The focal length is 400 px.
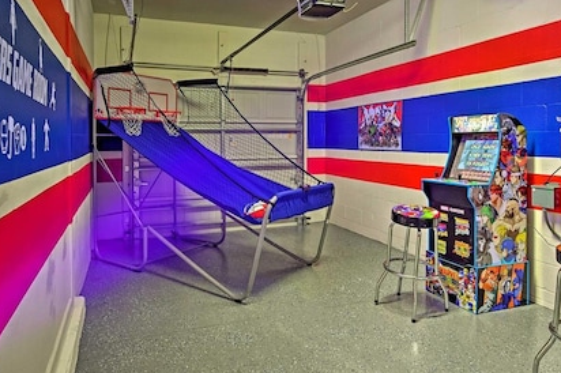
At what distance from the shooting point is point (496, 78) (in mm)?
3787

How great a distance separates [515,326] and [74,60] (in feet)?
12.8

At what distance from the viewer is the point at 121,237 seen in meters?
5.66

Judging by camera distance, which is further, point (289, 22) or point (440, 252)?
point (289, 22)

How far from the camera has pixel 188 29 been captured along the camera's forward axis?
5748mm

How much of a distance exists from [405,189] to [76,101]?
150 inches

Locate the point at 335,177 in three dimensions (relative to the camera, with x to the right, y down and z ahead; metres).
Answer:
(0.89, -0.17, 6.57)

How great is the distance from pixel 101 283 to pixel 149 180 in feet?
6.89

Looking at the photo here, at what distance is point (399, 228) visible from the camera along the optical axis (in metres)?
5.14

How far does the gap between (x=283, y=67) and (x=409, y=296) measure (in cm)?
409

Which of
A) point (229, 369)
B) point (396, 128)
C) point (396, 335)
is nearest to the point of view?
point (229, 369)

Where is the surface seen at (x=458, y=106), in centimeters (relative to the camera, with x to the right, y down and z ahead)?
(187, -86, 425)

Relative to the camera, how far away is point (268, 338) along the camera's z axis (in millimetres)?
2928

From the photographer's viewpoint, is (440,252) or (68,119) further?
(440,252)

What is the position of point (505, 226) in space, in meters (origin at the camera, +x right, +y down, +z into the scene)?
(1.84, 0.31, 3.41)

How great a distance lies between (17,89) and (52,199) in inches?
33.7

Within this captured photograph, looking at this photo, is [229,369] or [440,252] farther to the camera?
[440,252]

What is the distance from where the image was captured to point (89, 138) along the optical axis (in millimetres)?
4247

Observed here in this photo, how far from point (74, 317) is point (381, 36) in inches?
187

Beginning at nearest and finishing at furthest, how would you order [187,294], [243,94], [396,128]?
1. [187,294]
2. [396,128]
3. [243,94]

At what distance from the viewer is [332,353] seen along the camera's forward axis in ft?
9.00

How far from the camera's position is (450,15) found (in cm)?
422

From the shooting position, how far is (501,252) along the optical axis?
134 inches
